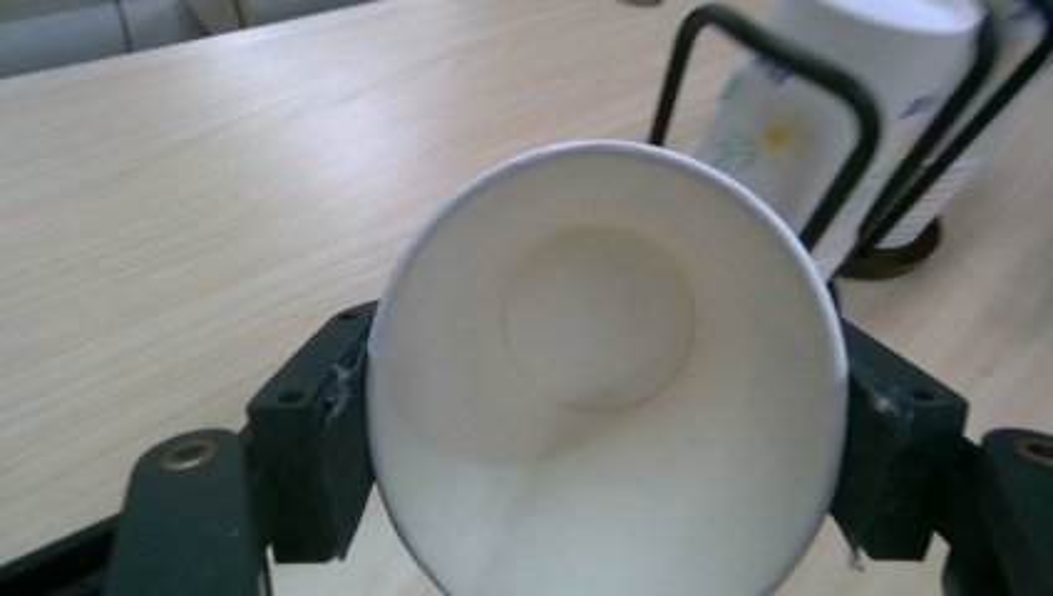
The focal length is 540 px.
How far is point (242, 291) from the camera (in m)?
0.23
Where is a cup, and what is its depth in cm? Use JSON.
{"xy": [609, 373], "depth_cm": 11.2}
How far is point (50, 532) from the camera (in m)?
0.17
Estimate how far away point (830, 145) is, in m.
0.16
